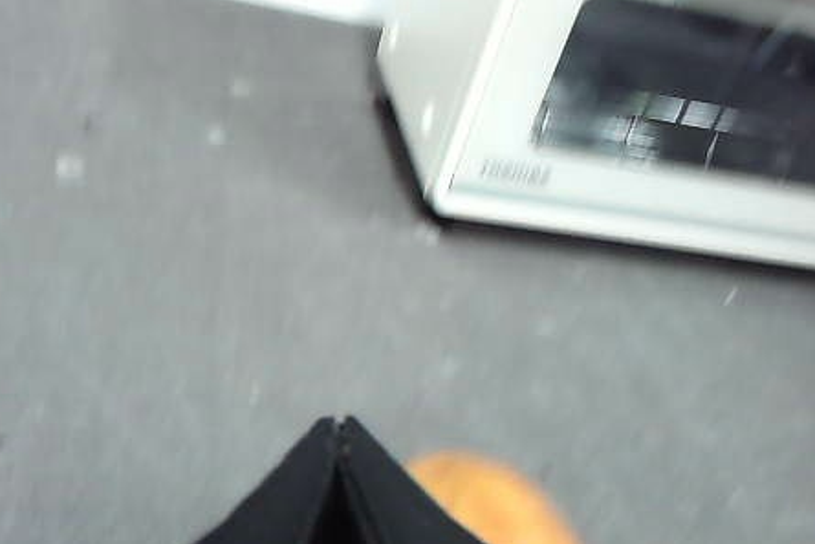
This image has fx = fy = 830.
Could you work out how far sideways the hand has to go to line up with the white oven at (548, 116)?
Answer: From here, 11.1 centimeters right.
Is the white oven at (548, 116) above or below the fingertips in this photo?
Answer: The white oven at (548, 116) appears above the fingertips in the photo.
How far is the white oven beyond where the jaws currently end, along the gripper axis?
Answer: Roughly 33.7 centimeters ahead of the tips.
